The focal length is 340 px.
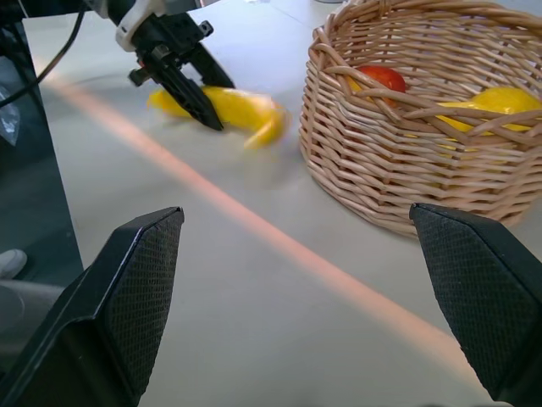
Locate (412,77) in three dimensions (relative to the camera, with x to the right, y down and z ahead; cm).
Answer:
(14.3, -12.3, 32.4)

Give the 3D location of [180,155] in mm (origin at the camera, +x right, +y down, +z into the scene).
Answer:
(-74, -41, 288)

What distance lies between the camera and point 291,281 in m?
0.203

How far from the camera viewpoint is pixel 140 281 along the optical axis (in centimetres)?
6.8

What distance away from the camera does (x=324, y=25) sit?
0.256 meters

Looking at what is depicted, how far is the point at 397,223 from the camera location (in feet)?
0.708

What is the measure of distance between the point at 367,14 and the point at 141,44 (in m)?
0.199

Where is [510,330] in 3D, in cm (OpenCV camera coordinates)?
(4.5, 2.4, 6.1)

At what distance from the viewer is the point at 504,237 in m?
0.070

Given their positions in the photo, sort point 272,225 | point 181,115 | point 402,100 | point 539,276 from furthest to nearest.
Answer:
1. point 181,115
2. point 272,225
3. point 402,100
4. point 539,276

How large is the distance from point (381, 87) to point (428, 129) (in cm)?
3.3

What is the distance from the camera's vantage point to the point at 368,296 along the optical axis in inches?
7.80

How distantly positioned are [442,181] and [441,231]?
0.377ft

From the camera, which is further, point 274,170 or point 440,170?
point 274,170

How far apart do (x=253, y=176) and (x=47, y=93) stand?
0.268 metres

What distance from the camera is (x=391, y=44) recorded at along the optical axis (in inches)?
11.91

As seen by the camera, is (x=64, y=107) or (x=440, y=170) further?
(x=64, y=107)

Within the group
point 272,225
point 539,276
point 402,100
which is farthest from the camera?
point 272,225

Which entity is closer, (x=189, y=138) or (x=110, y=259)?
(x=110, y=259)

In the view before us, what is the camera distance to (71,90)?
14.48 inches

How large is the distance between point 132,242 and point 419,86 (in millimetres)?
337

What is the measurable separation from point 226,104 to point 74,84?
20.1cm

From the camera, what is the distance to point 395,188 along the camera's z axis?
0.203 m
